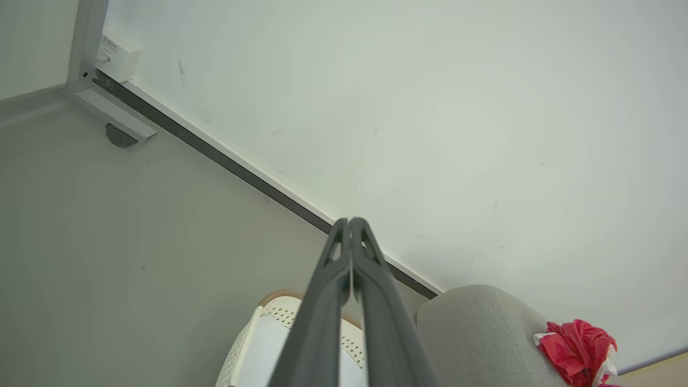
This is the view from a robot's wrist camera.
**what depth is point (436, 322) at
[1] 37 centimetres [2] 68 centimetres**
2

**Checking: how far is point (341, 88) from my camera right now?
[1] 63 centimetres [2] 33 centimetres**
1

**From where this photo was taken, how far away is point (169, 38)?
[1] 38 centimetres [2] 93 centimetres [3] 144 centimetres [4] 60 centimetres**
4

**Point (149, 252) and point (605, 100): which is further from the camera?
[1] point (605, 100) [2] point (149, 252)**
1

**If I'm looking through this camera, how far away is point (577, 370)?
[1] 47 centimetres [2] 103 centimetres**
1

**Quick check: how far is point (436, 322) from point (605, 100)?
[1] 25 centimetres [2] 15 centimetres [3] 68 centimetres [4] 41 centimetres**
3

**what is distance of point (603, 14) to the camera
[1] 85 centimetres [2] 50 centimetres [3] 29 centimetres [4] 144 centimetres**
2

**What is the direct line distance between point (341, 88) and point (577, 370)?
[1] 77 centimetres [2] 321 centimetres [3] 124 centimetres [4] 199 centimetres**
1

